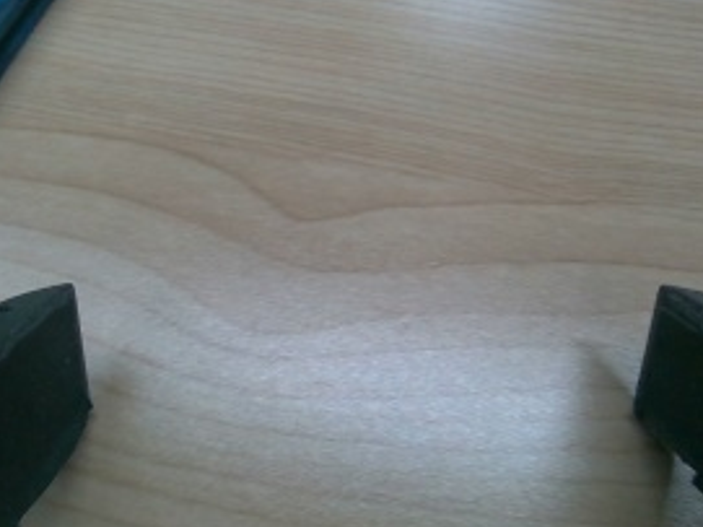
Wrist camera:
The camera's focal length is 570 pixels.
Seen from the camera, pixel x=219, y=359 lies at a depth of 10 cm.
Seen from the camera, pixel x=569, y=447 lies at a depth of 10 cm.
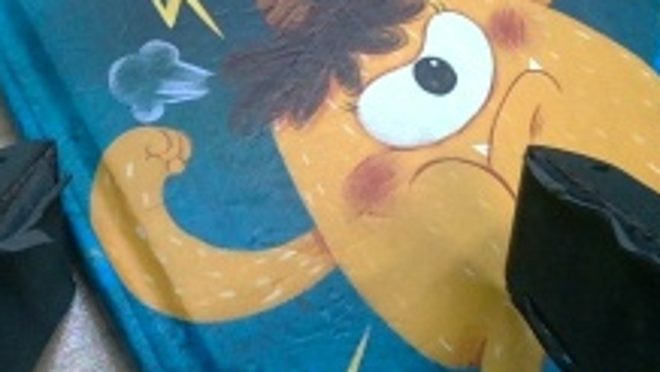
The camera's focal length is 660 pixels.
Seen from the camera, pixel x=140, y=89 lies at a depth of 10 cm.
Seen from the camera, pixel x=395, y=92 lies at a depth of 12 cm.
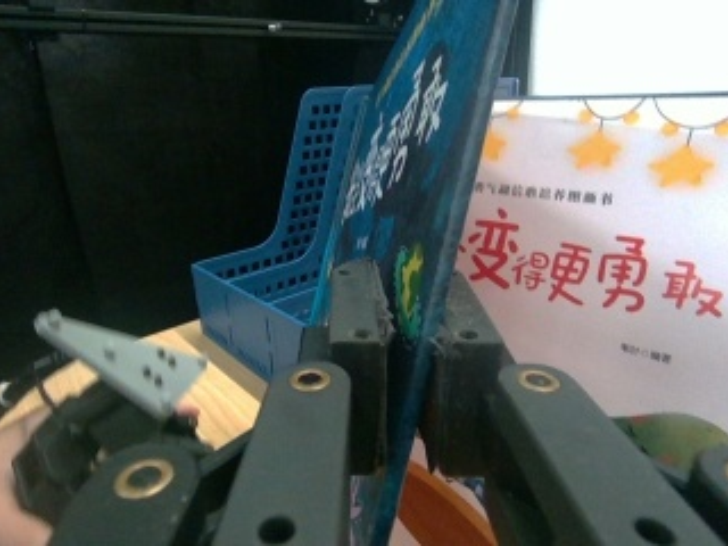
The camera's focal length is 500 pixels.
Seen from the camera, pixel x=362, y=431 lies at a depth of 8 cm.
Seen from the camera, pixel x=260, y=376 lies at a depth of 50 cm.
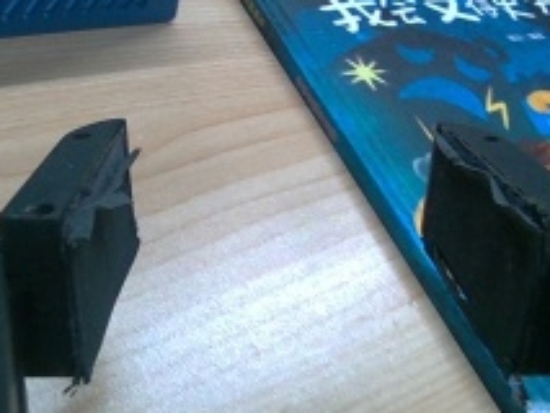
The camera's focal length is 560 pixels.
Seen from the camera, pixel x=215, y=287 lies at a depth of 15 cm.
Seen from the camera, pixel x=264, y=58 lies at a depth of 21 cm.
